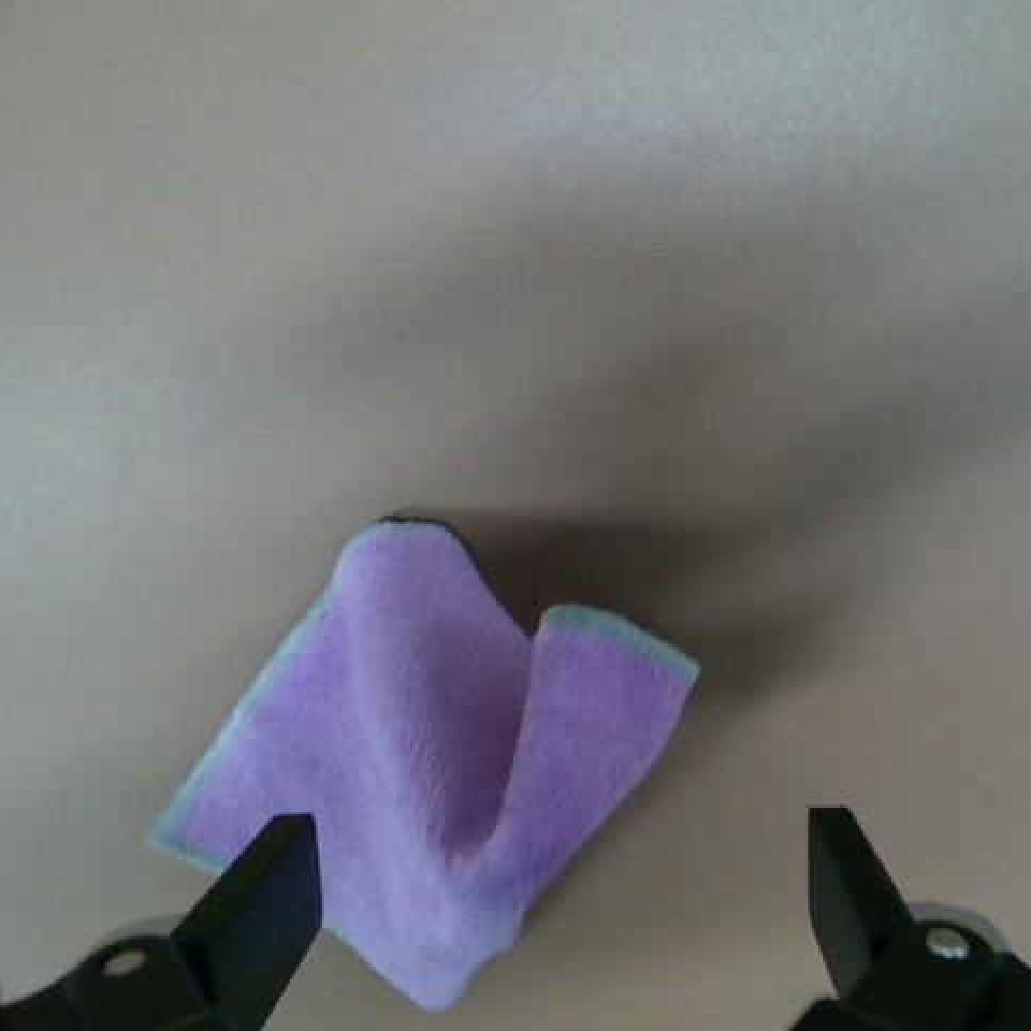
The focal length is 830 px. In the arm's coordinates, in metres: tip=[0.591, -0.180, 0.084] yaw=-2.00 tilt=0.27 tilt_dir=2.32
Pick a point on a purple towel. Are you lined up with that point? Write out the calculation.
Purple towel: pixel (456, 750)
Where the gripper would land: (576, 778)
Gap right in the picture ≈ -0.032 m
Gap up in the picture ≈ -0.009 m, after correcting for the viewing angle (in raw pixels, the point is above the landing spot)
Picture right, in the arm's axes = (cos(yaw), sin(yaw)) = (cos(-2.00), sin(-2.00)) = (-0.416, -0.909)
Picture up, in the arm's axes = (-sin(yaw), cos(yaw)) = (0.909, -0.416)
Move = gap right * picture right + gap up * picture up = -0.032 * (-0.416, -0.909) + (-0.009) * (0.909, -0.416) = (0.005, 0.033) m
Target = tip + move = (0.591, -0.180) + (0.005, 0.033) = (0.596, -0.147) m
Distance to move = sqrt(0.005^2 + 0.033^2) = 0.033 m
Lined up (within 0.02 m)? 0.033 >= 0.02, so no
